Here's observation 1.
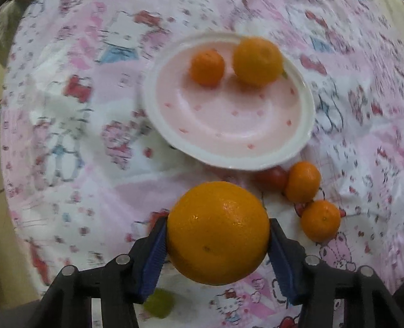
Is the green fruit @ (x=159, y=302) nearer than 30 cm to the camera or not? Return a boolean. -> true
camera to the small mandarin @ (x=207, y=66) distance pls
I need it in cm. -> 20.0 cm
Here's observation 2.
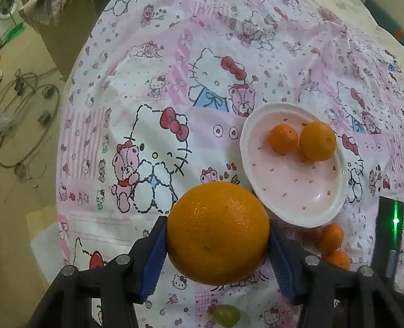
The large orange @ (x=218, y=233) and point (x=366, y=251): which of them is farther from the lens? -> point (x=366, y=251)
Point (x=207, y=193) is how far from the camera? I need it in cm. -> 10.3 cm
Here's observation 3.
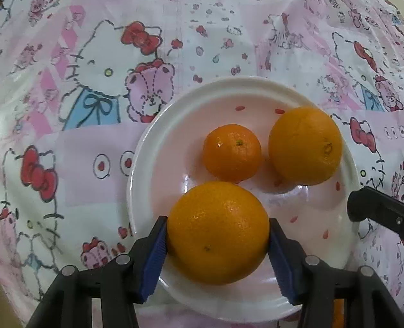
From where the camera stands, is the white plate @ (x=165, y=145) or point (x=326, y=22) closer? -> the white plate @ (x=165, y=145)
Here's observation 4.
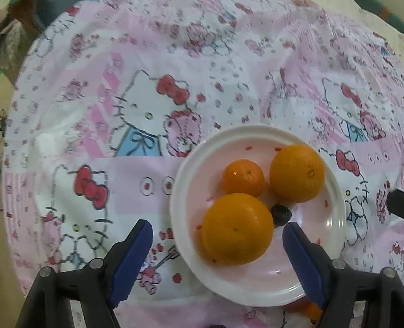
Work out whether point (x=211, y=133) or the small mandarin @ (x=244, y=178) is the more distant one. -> point (x=211, y=133)
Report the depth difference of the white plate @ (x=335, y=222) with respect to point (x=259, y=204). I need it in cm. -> 2.6 cm
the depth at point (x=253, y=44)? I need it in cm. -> 30.6 cm
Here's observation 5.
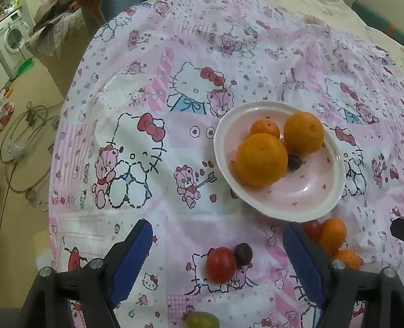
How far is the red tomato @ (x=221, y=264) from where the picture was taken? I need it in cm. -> 17.5 cm
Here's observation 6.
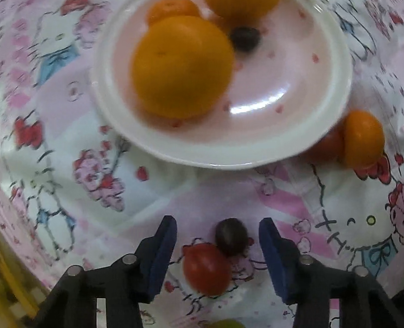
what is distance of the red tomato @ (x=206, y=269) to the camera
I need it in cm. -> 10.9 cm
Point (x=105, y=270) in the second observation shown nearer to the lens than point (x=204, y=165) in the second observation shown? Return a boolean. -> true
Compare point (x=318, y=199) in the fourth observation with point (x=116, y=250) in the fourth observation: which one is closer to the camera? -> point (x=116, y=250) in the fourth observation
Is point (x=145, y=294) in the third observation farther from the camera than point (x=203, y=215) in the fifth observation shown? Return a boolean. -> false
